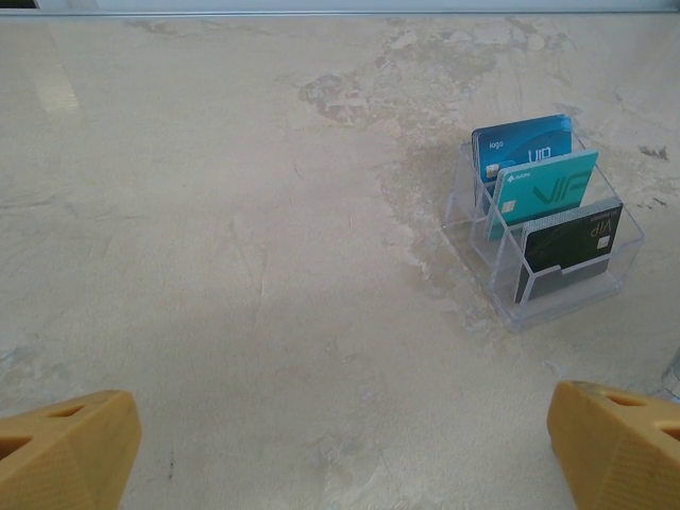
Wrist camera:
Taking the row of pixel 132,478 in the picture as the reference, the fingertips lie above it.
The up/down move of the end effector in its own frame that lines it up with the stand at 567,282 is 7 centimetres down.
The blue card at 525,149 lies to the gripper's right.
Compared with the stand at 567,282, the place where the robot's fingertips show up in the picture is lower.
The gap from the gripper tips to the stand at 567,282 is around 25 centimetres.
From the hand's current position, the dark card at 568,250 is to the right.
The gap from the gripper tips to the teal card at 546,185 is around 26 centimetres.
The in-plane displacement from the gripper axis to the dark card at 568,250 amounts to 16 centimetres right and 5 centimetres down.
